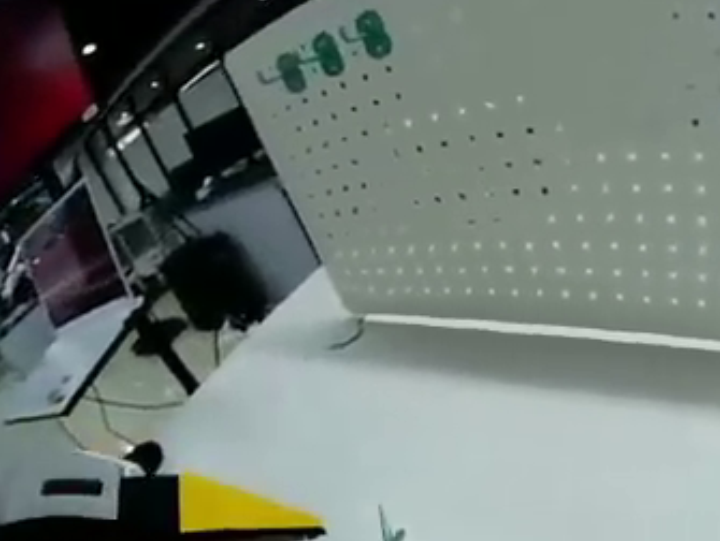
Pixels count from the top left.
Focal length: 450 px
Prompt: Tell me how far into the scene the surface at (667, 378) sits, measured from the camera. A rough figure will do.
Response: 311 mm

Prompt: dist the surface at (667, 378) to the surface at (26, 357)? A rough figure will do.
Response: 4320 mm

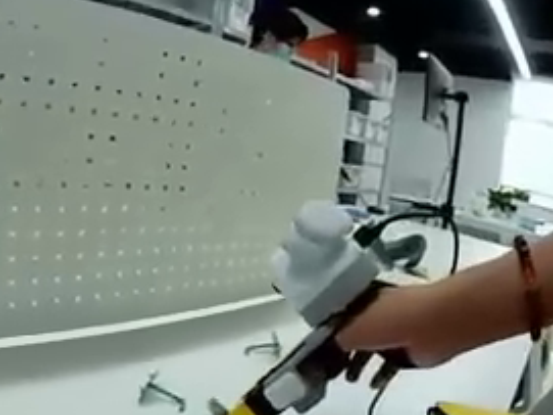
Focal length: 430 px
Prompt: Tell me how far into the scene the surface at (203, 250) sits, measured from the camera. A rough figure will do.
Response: 569 mm

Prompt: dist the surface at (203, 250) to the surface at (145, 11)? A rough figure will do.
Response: 2485 mm

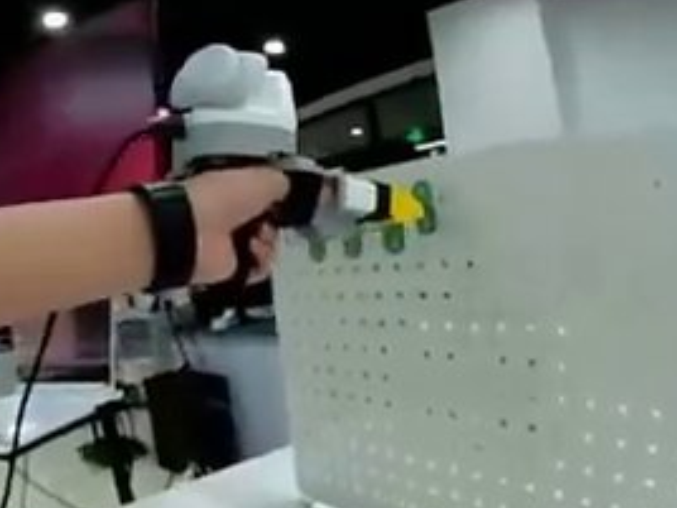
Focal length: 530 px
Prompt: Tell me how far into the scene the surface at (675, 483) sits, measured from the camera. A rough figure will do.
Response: 293 mm

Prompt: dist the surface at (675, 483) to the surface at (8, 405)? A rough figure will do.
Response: 1048 mm

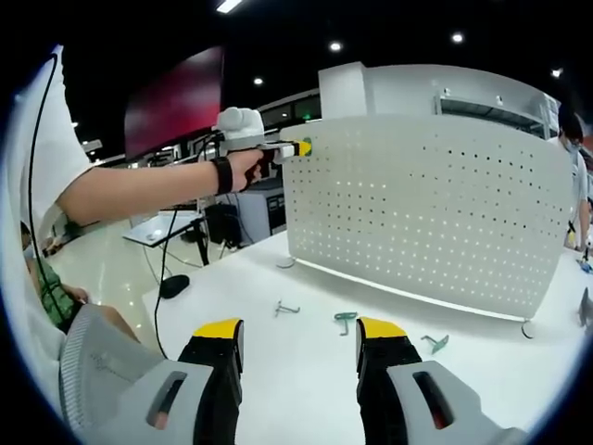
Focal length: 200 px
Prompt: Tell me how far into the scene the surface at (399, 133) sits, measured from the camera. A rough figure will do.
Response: 294 mm

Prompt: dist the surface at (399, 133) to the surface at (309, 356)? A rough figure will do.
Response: 416 mm

